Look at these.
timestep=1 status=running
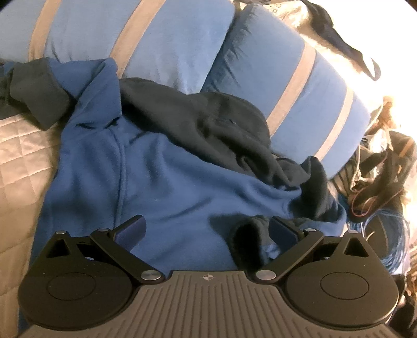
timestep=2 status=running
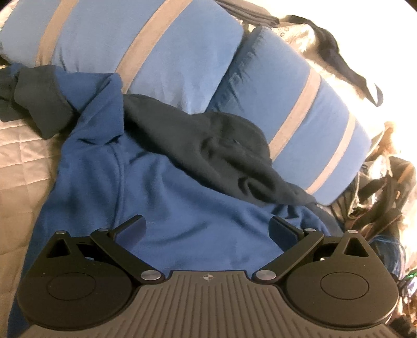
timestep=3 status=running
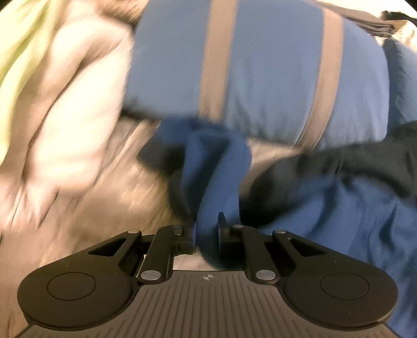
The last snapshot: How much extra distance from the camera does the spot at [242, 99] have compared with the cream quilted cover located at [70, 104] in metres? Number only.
0.103
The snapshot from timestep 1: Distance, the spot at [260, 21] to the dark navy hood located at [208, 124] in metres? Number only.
0.286
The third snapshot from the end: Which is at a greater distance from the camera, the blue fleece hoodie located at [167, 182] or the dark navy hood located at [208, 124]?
dark navy hood
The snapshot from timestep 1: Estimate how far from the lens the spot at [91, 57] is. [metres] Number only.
0.274
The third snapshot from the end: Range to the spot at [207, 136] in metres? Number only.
0.345
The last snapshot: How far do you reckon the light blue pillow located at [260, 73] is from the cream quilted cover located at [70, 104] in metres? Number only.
0.317
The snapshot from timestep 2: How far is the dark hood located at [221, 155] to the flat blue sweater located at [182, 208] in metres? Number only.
0.125
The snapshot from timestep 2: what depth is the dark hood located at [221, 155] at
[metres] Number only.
0.350
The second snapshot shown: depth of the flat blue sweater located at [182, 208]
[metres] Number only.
0.280
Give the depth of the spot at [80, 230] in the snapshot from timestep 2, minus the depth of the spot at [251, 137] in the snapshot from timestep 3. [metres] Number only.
-0.207
